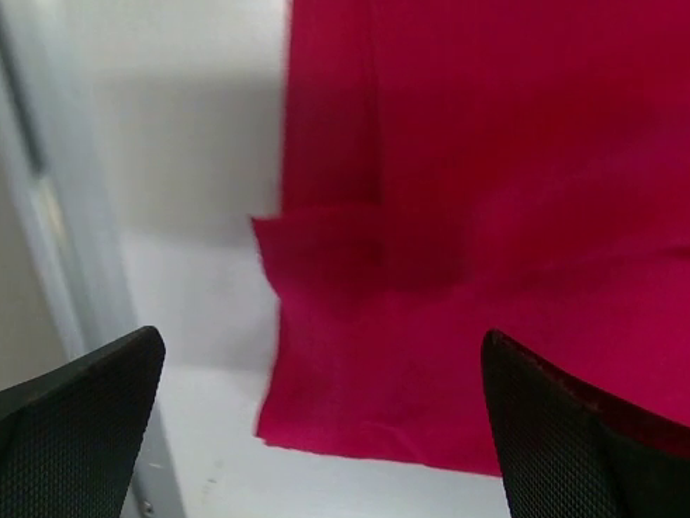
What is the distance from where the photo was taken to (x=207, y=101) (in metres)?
0.150

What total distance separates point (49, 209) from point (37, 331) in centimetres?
5.8

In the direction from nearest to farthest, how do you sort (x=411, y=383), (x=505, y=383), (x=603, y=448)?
1. (x=603, y=448)
2. (x=505, y=383)
3. (x=411, y=383)

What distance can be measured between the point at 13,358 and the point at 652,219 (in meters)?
0.232

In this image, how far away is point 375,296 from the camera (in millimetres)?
164

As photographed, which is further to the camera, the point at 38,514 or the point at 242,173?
the point at 242,173

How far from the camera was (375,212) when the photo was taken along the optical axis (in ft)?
0.504

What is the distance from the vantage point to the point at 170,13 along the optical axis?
140 millimetres

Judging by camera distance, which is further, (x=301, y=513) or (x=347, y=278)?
(x=301, y=513)

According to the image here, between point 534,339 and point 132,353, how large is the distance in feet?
0.379

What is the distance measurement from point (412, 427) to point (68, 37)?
160 mm

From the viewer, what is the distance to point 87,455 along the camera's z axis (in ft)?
0.339

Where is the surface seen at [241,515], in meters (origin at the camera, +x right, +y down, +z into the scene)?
(-0.044, 0.110, 0.231)

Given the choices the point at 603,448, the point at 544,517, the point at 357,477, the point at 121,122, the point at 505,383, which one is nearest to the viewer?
the point at 603,448

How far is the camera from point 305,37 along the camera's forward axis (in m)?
0.138

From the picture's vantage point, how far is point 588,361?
0.169 m

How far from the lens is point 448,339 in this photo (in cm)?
17.2

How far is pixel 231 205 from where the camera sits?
0.163m

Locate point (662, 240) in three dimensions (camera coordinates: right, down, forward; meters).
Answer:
(0.085, -0.005, 0.148)

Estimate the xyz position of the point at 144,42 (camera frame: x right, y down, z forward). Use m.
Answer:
(-0.052, -0.056, 0.144)

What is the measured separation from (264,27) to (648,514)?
12.8cm

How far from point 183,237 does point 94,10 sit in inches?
2.59

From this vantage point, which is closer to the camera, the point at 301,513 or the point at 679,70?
the point at 679,70
